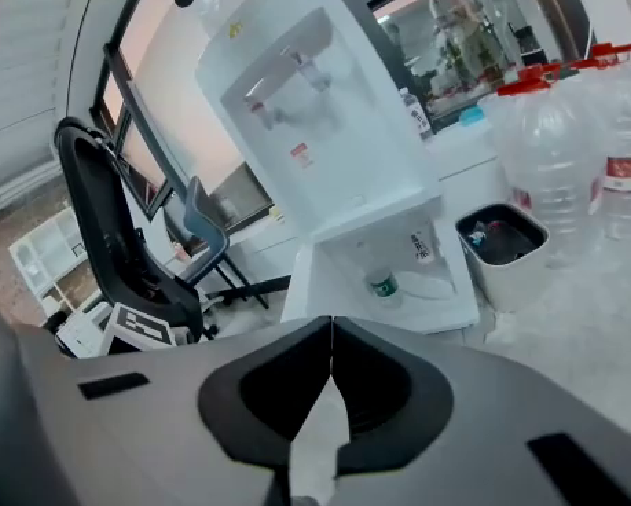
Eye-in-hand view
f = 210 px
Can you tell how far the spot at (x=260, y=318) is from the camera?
Somewhere near 1.162 meters.

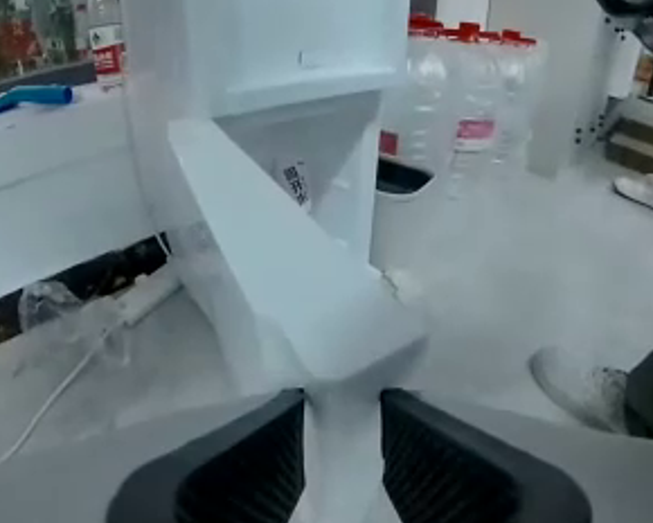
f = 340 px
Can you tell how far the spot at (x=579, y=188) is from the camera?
Somewhere near 1.096 meters.

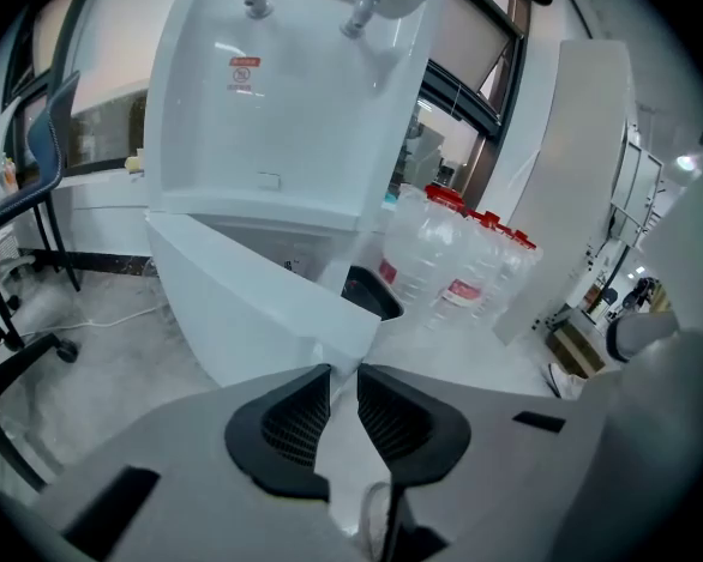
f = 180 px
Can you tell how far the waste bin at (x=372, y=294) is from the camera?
Somewhere near 0.587 meters.

